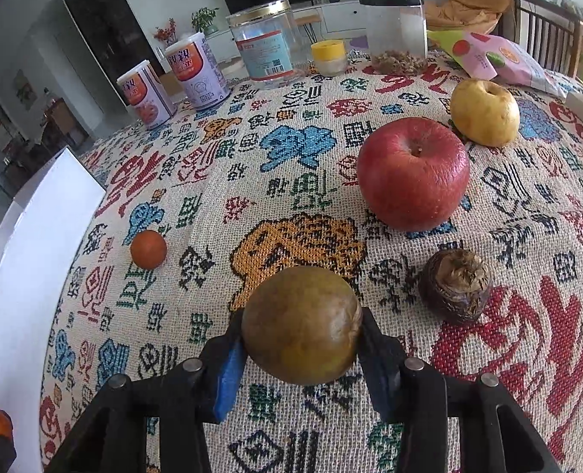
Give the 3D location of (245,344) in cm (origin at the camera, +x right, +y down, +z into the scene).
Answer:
(-1.8, 4.1, 9.4)

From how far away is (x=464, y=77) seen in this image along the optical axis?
24.2 centimetres

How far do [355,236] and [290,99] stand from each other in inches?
8.47

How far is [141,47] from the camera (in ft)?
6.648

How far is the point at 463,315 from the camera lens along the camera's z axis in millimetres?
96

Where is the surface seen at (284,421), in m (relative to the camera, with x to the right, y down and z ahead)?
(-0.004, 0.092, 0.108)

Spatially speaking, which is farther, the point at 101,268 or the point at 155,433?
the point at 101,268

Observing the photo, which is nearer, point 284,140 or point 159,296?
point 159,296

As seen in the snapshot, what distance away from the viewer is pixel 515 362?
0.088 m

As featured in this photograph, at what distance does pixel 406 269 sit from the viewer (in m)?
0.137

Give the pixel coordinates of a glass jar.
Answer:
[266,45]

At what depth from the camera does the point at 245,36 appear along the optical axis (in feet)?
0.882

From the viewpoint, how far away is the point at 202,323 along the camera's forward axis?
0.152m

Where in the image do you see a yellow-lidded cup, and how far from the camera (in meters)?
(328, 58), 0.290 meters

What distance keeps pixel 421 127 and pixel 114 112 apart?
438.3 cm

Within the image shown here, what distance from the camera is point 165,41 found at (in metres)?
2.052

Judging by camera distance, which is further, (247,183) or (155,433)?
(247,183)

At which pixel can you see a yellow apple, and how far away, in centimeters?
[485,112], 14.8 centimeters

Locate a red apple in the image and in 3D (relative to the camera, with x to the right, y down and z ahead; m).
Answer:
(413,173), at (0.056, -0.029, 0.110)

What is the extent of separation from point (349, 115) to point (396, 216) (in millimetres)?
154

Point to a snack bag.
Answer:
[499, 60]

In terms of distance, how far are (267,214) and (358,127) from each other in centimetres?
11.9

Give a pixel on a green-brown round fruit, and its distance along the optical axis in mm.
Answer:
(302, 331), 82 mm
